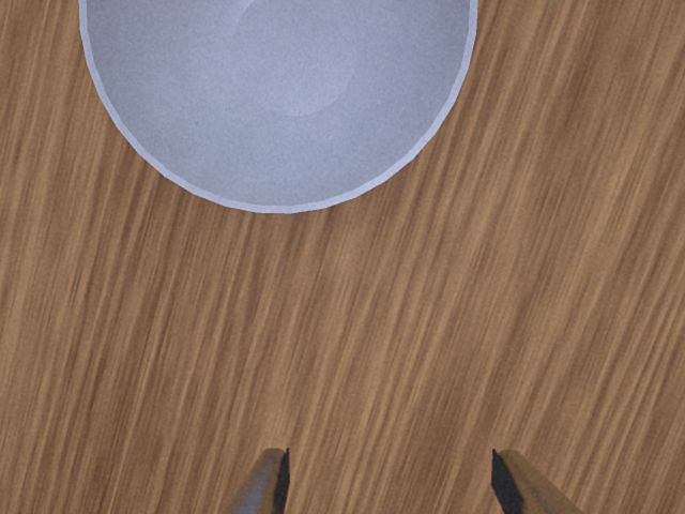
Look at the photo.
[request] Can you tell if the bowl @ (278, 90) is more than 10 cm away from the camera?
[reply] yep
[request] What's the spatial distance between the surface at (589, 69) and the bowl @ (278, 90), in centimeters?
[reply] 15.1
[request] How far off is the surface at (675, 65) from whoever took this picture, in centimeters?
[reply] 25.2
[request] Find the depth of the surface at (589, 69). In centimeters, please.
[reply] 25.3
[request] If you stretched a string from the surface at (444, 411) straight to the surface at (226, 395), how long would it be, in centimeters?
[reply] 11.6
